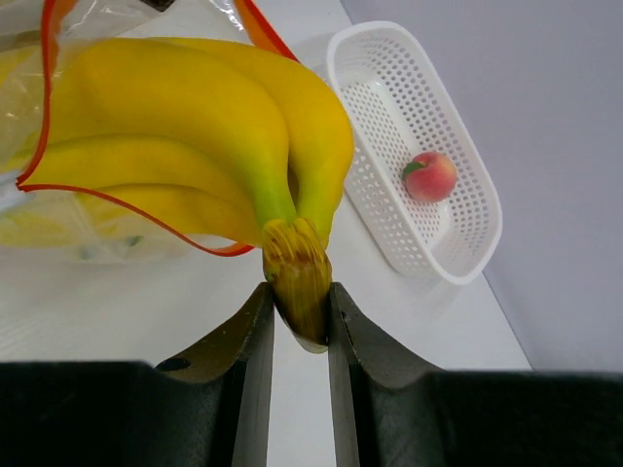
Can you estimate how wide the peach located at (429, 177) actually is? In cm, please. 7.8 centimeters.
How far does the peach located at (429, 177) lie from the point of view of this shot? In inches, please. 21.6 inches.
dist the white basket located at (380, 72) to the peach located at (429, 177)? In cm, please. 19.1 centimeters.
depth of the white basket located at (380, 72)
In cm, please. 59.8 centimeters.
